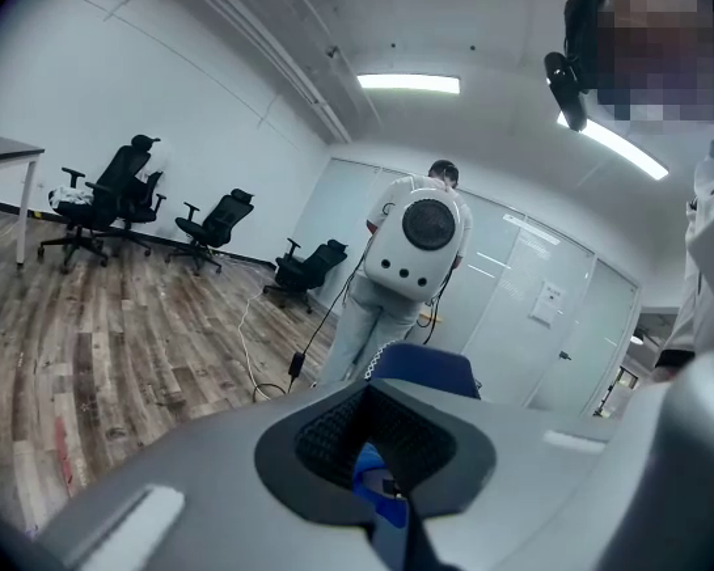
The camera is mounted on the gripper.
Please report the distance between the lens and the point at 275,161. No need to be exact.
108 in
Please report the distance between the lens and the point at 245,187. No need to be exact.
101 in
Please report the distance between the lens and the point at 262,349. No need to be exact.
55 in
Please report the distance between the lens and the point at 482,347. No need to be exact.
83 in
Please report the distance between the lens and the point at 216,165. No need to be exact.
82 in
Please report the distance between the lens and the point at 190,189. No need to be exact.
77 in
